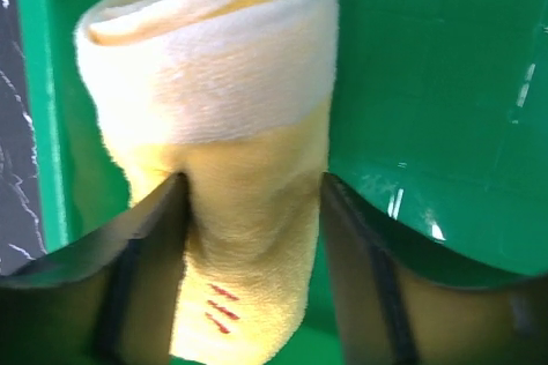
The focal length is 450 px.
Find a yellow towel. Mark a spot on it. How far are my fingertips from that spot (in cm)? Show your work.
Where the fingertips would meet: at (253, 184), depth ≈ 14.9 cm
Yellow towel: at (206, 68), depth ≈ 11.0 cm
Forward = object depth - fingertip depth = 11.0 - 14.9 = -3.9 cm
Right of the fingertips ≈ -1.1 cm
Down from the fingertips ≈ -3.3 cm
Distance = sqrt(forward^2 + right^2 + down^2) = sqrt((-3.9)^2 + (-1.1)^2 + (-3.3)^2) = 5.2 cm
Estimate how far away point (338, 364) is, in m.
0.186
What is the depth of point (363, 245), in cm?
8.9
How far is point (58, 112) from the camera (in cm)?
12.4
